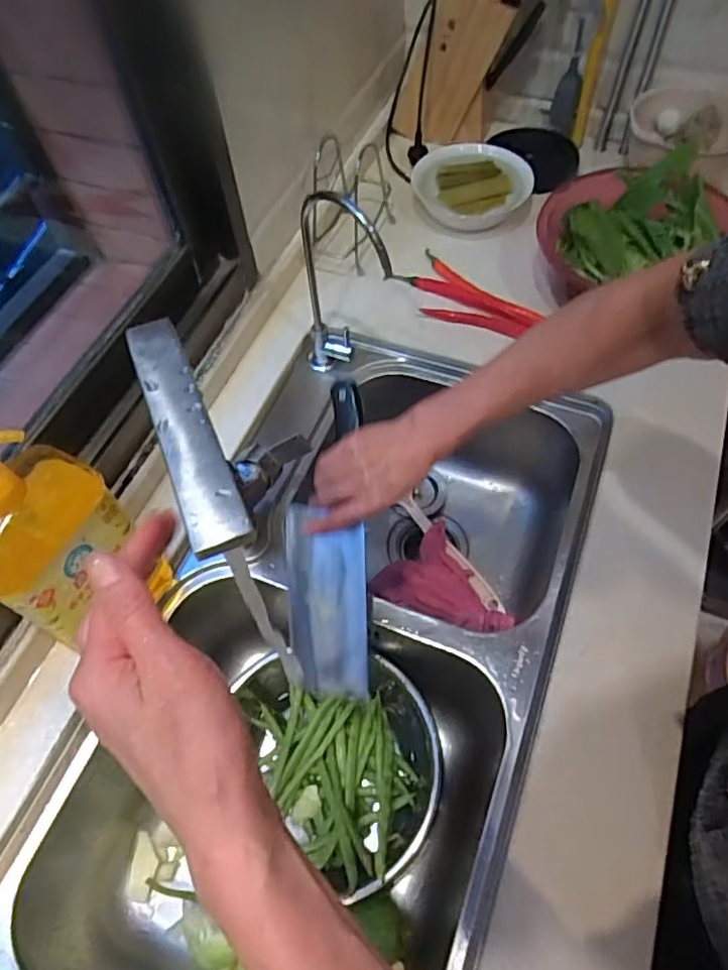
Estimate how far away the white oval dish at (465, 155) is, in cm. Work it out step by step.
Opposite edges: (410, 184), (534, 184)
Real size ≈ 18.3 cm
Size in the image = 534 - 410 = 124 px
Focal length ≈ 620 px
Distance = focal length × real size / size in the image = 620 × 18.3 / 124 = 91.5 cm
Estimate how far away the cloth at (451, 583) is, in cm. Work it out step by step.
Opposite edges: (432, 523), (510, 629)
Real size ≈ 17.0 cm
Size in the image = √((510 - 432)² + (629 - 523)²) = 132 px
Distance = focal length × real size / size in the image = 620 × 17.0 / 132 = 79.8 cm
